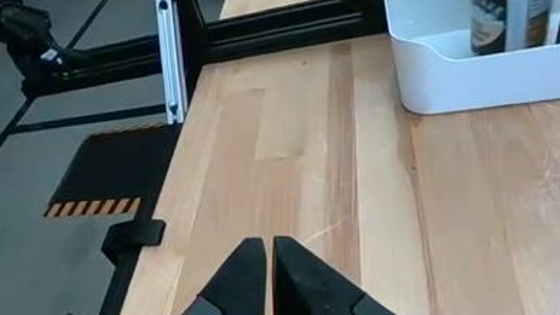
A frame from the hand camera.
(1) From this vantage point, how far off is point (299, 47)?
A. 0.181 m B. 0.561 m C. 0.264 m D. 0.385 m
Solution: B
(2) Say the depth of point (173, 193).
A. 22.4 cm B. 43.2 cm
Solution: B
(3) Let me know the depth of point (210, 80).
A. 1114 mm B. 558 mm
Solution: B
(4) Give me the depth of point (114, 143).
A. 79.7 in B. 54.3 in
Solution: A
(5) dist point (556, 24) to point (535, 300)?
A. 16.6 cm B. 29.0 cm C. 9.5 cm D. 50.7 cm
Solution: B
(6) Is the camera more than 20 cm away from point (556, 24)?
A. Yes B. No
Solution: A
